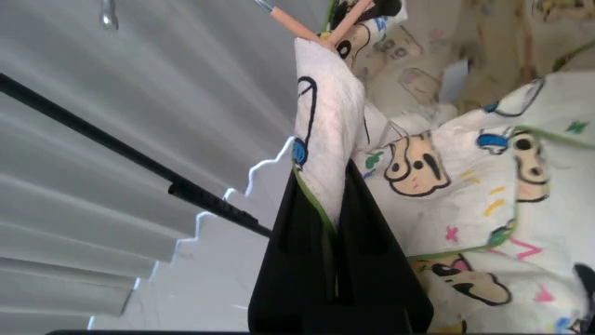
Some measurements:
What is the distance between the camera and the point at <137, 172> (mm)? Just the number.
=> 1226
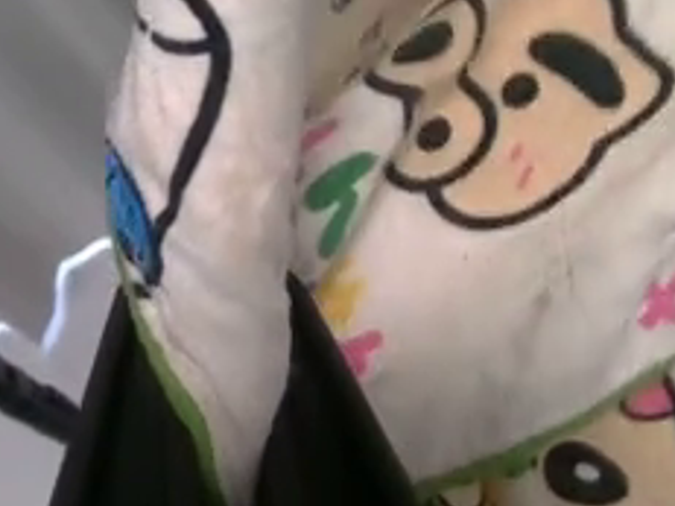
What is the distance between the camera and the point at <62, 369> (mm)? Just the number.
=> 1414
